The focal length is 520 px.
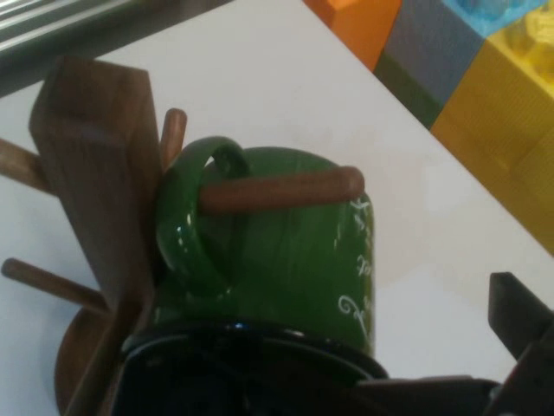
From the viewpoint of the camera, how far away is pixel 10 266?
0.253 metres

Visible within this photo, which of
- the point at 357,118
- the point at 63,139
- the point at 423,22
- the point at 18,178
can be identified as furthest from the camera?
the point at 423,22

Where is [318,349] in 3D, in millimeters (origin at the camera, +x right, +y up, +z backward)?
(11, -40, -147)

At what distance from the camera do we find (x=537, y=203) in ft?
2.688

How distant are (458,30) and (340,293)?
75.1cm

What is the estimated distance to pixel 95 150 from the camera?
0.124 meters

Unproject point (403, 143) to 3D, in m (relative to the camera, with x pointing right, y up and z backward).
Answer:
(0.126, 0.064, -0.525)

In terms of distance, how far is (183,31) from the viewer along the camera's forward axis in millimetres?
559

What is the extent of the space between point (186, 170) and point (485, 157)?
0.801m

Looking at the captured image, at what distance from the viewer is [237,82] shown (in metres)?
0.535

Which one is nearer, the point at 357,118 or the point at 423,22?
the point at 357,118

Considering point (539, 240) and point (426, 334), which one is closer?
point (426, 334)

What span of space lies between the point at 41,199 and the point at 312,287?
0.353 meters

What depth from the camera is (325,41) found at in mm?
581

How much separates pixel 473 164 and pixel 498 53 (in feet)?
0.637

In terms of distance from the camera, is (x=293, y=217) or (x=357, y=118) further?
(x=357, y=118)

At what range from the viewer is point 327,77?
1.821ft

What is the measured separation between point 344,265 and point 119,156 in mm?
84

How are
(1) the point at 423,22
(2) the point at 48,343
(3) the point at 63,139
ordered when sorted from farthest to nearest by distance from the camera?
(1) the point at 423,22 > (2) the point at 48,343 > (3) the point at 63,139

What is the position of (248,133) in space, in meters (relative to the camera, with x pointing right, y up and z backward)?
(-0.028, 0.071, -0.506)

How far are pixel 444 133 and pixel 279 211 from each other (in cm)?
80.6

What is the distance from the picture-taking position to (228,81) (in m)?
0.534

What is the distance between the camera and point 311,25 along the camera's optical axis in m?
0.589
